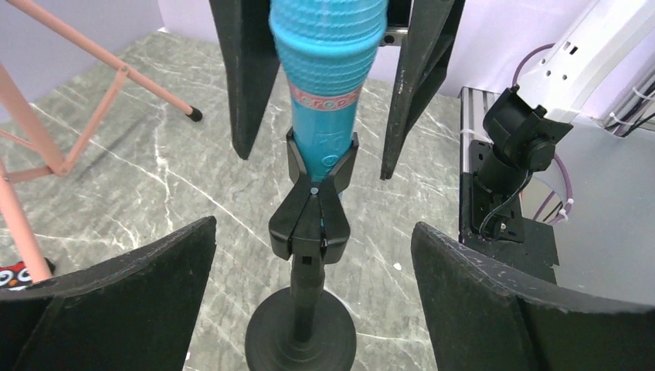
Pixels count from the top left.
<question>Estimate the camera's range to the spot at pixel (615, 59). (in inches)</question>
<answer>It's 13.1 inches away.</answer>
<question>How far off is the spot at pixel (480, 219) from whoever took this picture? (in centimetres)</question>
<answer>Looks like 45.2 centimetres.</answer>
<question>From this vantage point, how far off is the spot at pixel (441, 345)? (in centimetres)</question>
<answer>11.0 centimetres.</answer>
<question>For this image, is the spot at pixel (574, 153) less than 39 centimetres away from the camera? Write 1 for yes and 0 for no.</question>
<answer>0</answer>
